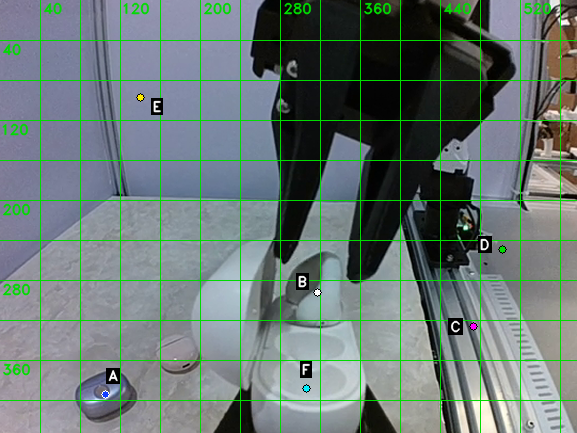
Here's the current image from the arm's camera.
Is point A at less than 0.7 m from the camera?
Yep
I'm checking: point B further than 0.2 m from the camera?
Nope
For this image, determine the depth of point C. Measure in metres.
0.41 m
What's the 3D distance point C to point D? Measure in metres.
0.24 m
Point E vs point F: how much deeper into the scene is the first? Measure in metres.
0.76 m
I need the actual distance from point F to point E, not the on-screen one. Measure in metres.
0.91 m
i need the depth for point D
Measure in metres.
0.57 m
